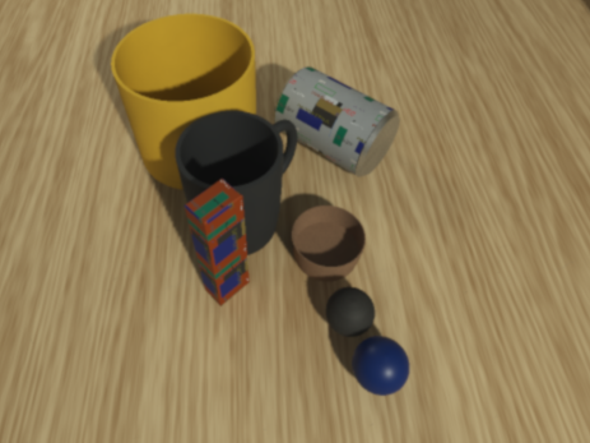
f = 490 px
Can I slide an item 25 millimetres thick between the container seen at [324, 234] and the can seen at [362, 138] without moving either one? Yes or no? yes
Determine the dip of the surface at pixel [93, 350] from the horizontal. 0 deg
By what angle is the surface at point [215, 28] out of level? 90 deg
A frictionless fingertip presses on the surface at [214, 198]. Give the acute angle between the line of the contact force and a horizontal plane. 90 deg
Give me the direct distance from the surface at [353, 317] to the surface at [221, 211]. 138 millimetres
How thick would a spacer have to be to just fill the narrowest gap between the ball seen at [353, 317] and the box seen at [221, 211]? 71 millimetres
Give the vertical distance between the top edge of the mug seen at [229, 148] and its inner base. 101 millimetres
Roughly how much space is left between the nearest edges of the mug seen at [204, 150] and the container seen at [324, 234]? 17 millimetres
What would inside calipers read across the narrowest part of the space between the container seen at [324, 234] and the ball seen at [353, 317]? 16 millimetres
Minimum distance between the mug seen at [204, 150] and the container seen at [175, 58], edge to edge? 4 millimetres
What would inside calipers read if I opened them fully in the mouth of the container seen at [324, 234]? 63 millimetres
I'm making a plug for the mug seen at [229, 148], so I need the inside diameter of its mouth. 78 millimetres
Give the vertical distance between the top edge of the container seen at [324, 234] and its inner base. 23 millimetres
